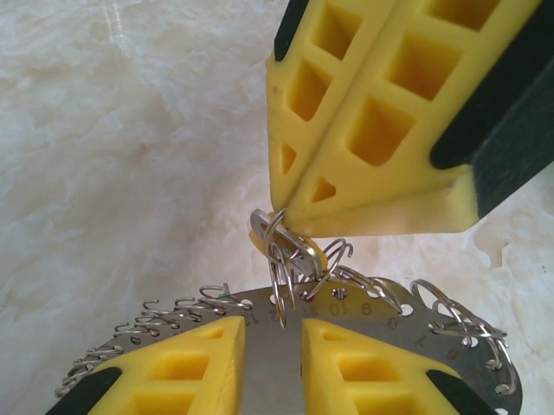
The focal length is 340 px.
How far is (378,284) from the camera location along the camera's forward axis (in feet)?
0.341

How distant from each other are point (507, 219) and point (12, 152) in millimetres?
398

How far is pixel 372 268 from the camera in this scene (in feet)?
0.787

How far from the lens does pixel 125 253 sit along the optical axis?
0.220 meters

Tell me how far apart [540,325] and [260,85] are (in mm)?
304

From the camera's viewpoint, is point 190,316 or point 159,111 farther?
point 159,111

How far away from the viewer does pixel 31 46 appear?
32.4 cm

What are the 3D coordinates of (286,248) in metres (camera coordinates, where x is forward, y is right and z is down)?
(0.091, 0.004, 0.010)

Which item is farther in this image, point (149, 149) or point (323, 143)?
point (149, 149)

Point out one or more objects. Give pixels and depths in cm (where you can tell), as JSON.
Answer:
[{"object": "keyring", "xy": [386, 294]}, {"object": "key", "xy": [286, 258], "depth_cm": 9.4}]

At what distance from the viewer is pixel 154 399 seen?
0.196ft

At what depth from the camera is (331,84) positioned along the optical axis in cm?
6.4

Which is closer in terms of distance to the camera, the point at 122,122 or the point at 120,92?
the point at 122,122

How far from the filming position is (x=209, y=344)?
0.074m

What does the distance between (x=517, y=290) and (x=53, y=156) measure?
359mm

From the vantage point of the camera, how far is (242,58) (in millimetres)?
362

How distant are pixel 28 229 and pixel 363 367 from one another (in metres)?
0.232

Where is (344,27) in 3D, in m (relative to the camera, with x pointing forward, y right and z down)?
(0.068, 0.015, -0.037)
